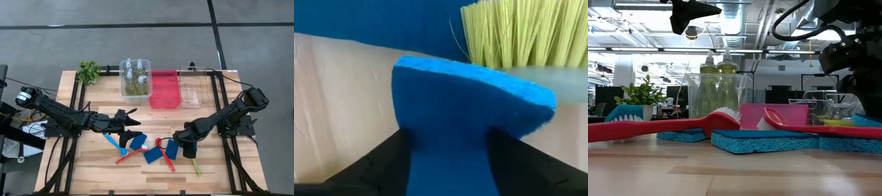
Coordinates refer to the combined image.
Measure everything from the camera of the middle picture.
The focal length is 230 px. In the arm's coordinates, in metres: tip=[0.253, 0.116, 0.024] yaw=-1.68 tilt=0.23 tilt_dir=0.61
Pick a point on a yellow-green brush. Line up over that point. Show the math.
Yellow-green brush: at (554, 28)
Going straight down, the gripper lands at: (449, 135)
Offset right in the picture ~ 0.049 m
Offset up in the picture ~ 0.051 m
Picture right, in the arm's axes = (cos(yaw), sin(yaw)) = (cos(-1.68), sin(-1.68)) = (-0.109, -0.994)
Picture up, in the arm's axes = (-sin(yaw), cos(yaw)) = (0.994, -0.109)
Move = offset right * picture right + offset up * picture up = 0.049 * (-0.109, -0.994) + 0.051 * (0.994, -0.109) = (0.045, -0.054) m
Target = tip + move = (0.253, 0.116) + (0.045, -0.054) = (0.298, 0.062) m
Length of the move = sqrt(0.045**2 + (-0.054)**2) = 0.070 m
Lined up to begin with (within 0.02 m)? 0.070 >= 0.02, so no
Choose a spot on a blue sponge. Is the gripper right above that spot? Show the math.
Blue sponge: at (474, 110)
Going straight down, the gripper lands at: (449, 135)
Offset right in the picture ~ 0.009 m
Offset up in the picture ~ 0.015 m
Picture right, in the arm's axes = (cos(yaw), sin(yaw)) = (cos(-1.68), sin(-1.68)) = (-0.109, -0.994)
Picture up, in the arm's axes = (-sin(yaw), cos(yaw)) = (0.994, -0.109)
Move = offset right * picture right + offset up * picture up = 0.009 * (-0.109, -0.994) + 0.015 * (0.994, -0.109) = (0.014, -0.011) m
Target = tip + move = (0.253, 0.116) + (0.014, -0.011) = (0.267, 0.105) m
Length of the move = sqrt(0.014**2 + (-0.011)**2) = 0.018 m
Lined up (within 0.02 m)? 0.018 < 0.02, so yes
